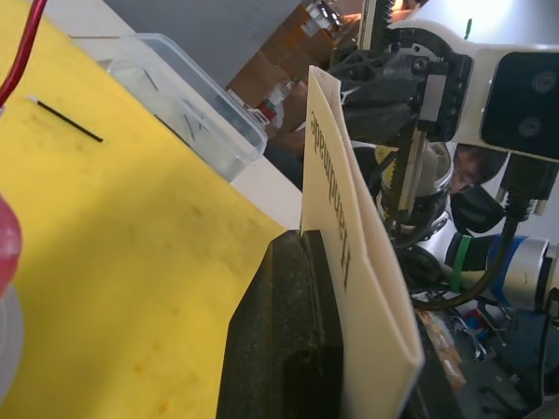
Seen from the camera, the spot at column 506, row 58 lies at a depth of 151 millimeters.
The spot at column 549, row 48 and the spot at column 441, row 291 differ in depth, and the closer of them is the spot at column 549, row 48.
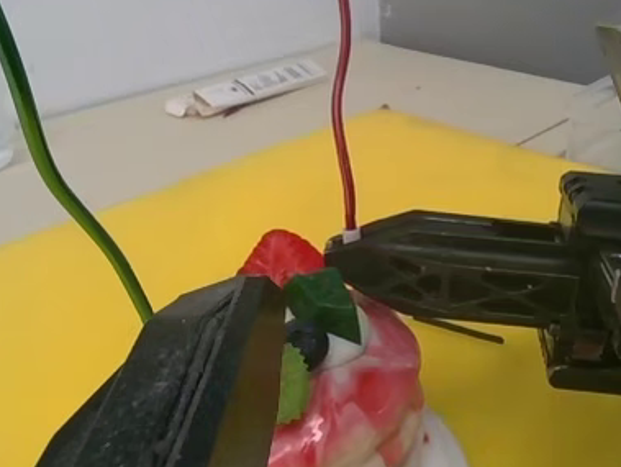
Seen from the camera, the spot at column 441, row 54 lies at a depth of 894 millimeters.
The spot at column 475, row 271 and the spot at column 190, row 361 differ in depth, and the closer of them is the spot at column 190, row 361.
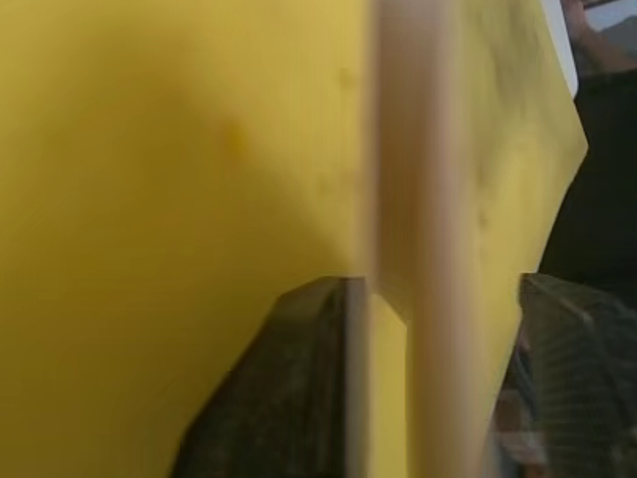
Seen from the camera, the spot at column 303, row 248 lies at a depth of 115 millimeters.
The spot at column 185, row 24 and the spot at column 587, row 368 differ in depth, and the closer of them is the spot at column 587, row 368.
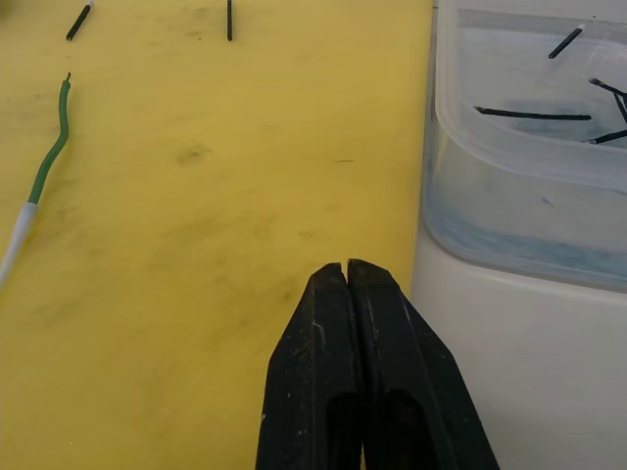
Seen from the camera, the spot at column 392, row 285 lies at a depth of 82 millimeters.
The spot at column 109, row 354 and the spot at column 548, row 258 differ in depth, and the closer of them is the spot at column 109, row 354.
